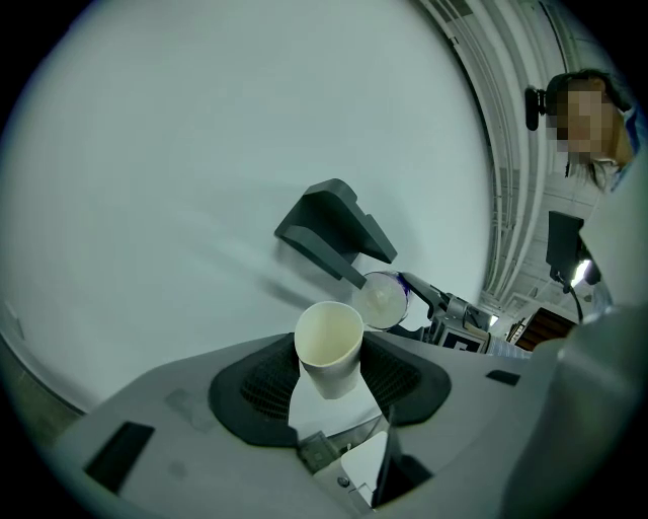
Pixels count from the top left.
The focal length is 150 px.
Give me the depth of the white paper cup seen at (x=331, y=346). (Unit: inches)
4.7 inches
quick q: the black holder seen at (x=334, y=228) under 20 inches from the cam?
yep
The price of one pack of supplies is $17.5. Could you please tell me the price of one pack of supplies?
One pack of supplies costs $17.5.
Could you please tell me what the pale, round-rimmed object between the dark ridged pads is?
It is a cup.
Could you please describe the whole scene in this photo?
A gripper with dark, ridged pads is holding a pale cup over a plain white surface, seen through a wide, round lens. Another cup and a dark, angular object are nearby, along with part of a second mechanical device. On the right, a person with dark hair and a blurred face appears sideways in an indoor room.
